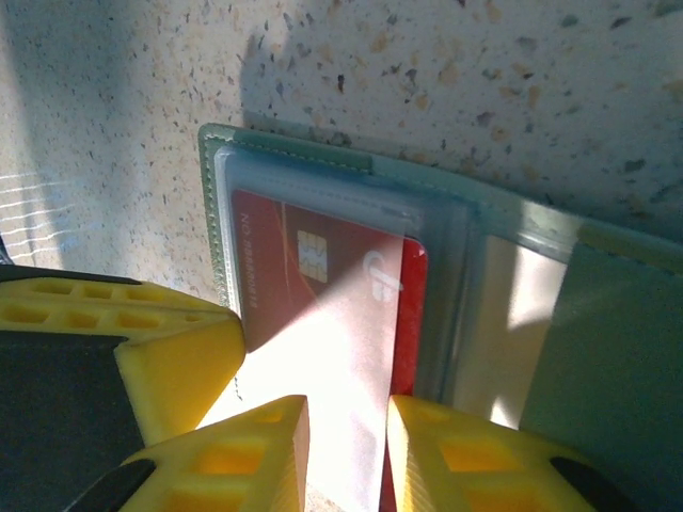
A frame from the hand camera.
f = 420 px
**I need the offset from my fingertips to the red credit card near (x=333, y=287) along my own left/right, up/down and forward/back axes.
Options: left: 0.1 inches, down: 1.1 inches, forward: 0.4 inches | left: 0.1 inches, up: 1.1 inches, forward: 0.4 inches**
left: 0.1 inches, up: 1.1 inches, forward: 0.4 inches

